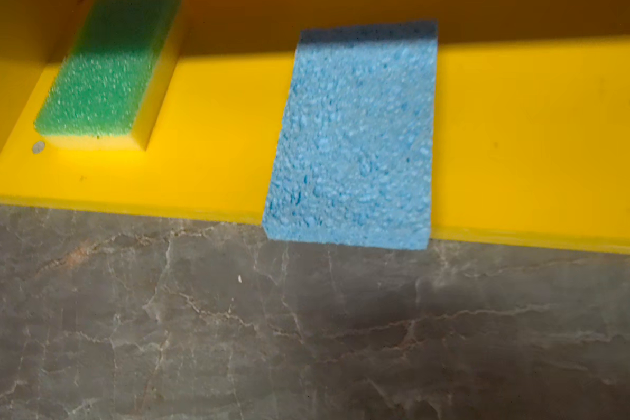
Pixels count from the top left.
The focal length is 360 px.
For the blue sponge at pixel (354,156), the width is 73 mm.
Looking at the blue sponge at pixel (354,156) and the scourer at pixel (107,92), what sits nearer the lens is the blue sponge.
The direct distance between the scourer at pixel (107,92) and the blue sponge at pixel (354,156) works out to 155 mm.
